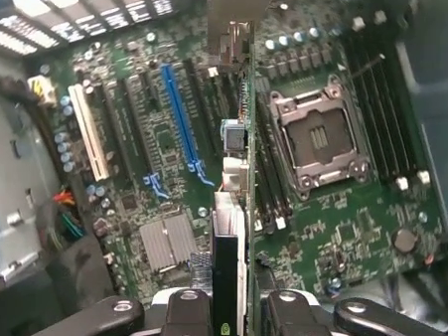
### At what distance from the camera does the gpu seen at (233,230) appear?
roughly 13.4 cm

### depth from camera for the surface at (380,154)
roughly 36.1 cm

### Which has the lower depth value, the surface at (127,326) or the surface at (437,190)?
the surface at (127,326)

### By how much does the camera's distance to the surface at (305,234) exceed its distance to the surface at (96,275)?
roughly 5.9 cm

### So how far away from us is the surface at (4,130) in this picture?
roughly 28.1 cm

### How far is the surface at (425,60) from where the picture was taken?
roughly 32.4 cm

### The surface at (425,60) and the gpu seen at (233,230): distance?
roughly 27.5 cm

